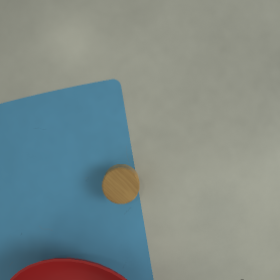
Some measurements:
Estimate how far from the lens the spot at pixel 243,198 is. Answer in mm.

Around 337 millimeters.

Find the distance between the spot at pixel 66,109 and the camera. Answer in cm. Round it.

About 32 centimeters from the camera.

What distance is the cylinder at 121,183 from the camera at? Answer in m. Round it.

0.31 meters or so.

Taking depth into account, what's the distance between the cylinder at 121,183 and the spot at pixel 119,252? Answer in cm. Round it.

My estimate is 10 centimeters.

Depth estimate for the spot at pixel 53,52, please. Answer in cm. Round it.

About 31 centimeters from the camera.

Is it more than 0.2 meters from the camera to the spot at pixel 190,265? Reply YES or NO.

YES

